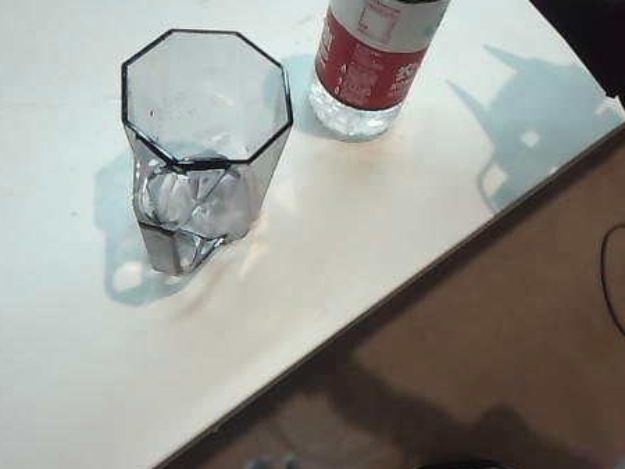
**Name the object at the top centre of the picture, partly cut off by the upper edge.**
It is a clear bottle with a red and white label.

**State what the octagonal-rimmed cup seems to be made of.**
Clear glass or plastic.

**what is distance between the point at [336, 156] and the bottle near [385, 21]
[m] Round it. Number only.**
0.11

**Does the mug near [203, 147] fall at a range of less than 1 m from the camera? Reply YES or NO.**
YES

**Taking the point at [265, 204] as the reference, how far behind it is the point at [574, 274] in depth (m)? Round it. Number only.**
0.66

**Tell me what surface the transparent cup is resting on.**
The transparent cup is on a white tabletop.

**In the actual world, the point at [60, 237] is how far from the mug near [203, 147] (m)? Round it. Number only.**
0.10

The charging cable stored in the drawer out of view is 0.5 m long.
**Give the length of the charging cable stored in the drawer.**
0.5 m

